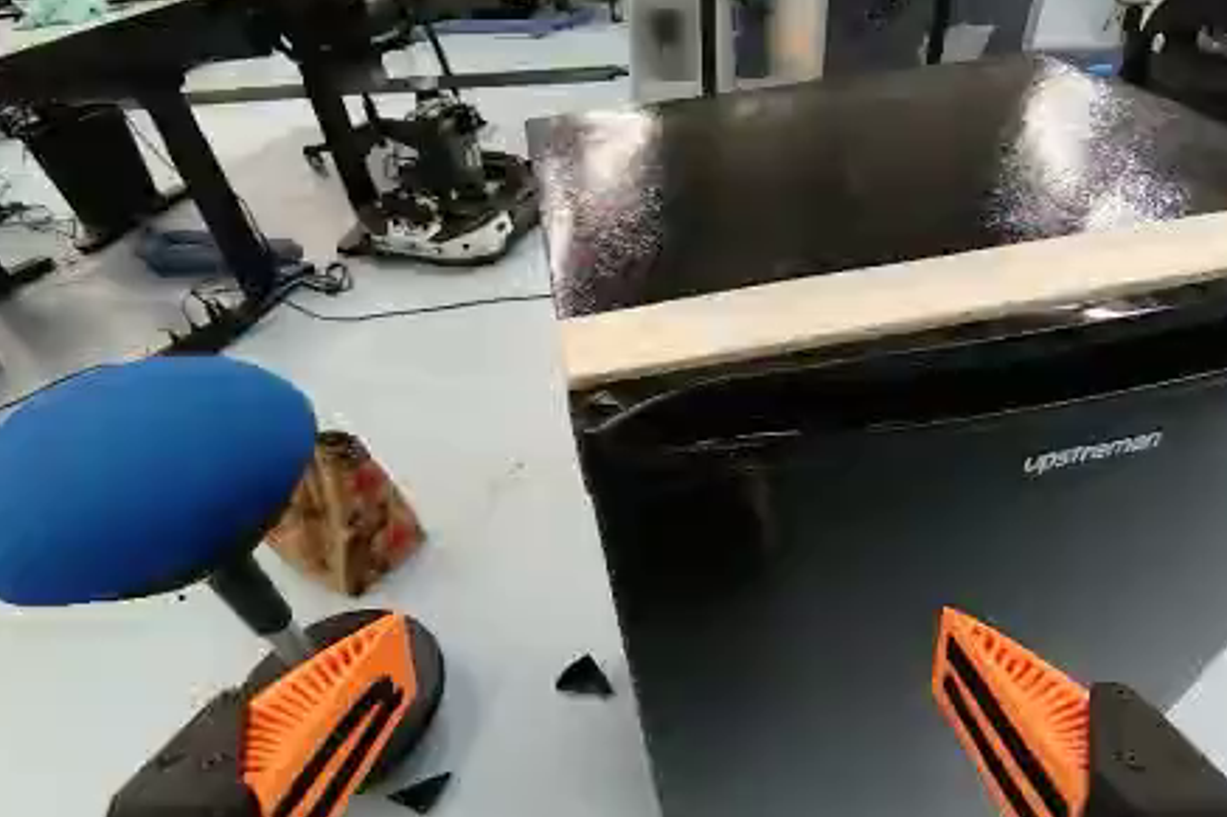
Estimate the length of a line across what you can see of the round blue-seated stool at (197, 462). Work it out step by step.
Real size ~ 22.9 cm
Edges: (152, 593), (234, 360)
Apparent size = sqrt((234 - 152)**2 + (593 - 360)**2) = 247 px
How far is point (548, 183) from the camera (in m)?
0.425
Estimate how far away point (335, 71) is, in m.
1.951
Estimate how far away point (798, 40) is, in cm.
280.7
